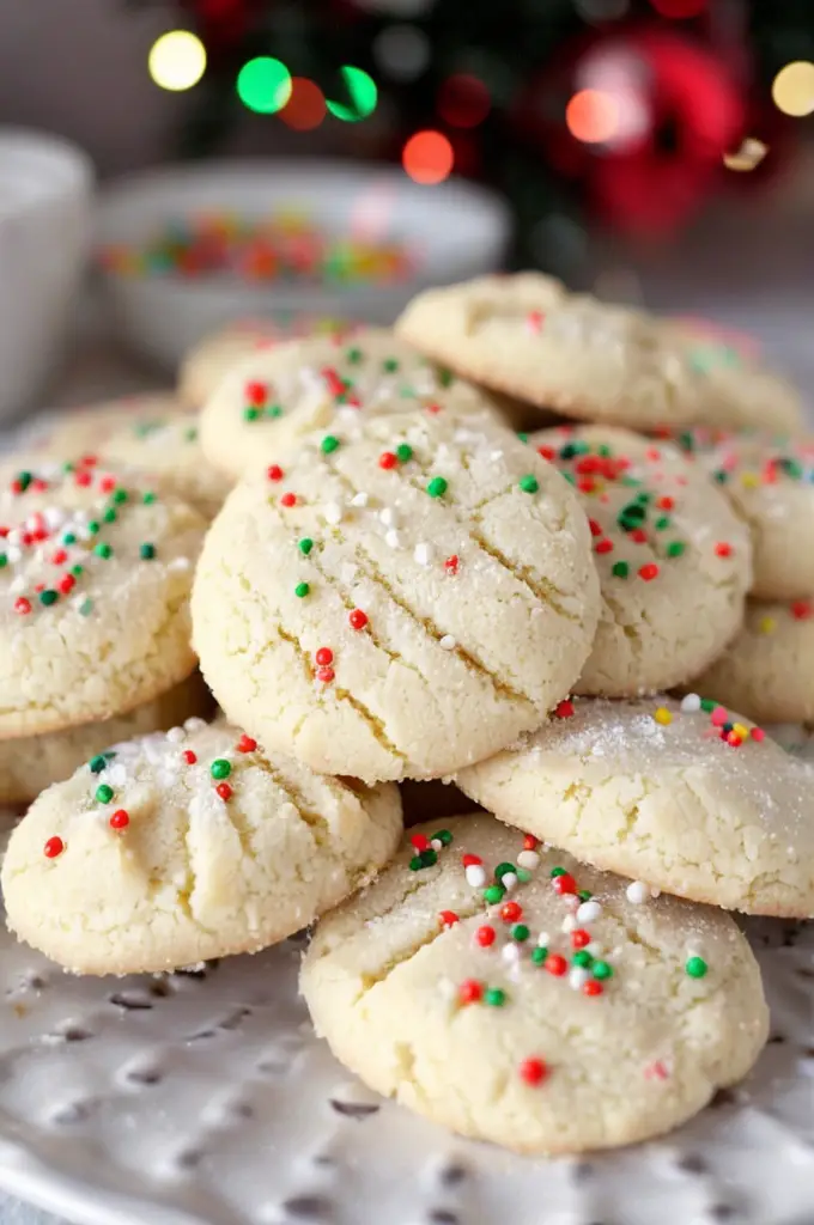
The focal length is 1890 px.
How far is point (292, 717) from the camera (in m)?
0.267
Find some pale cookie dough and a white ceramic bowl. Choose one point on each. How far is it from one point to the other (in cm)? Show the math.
Pale cookie dough: at (532, 997), depth ≈ 25.2 cm
White ceramic bowl: at (328, 205), depth ≈ 47.6 cm
Difference in the image plane ≈ 15.8 cm
Depth difference = 47.6 - 25.2 = 22.4 cm
Straight-line distance = √(difference in the image plane² + depth difference²) = √(15.8² + 22.4²) = 27.4 cm
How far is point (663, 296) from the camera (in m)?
0.546
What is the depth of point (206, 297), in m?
0.425
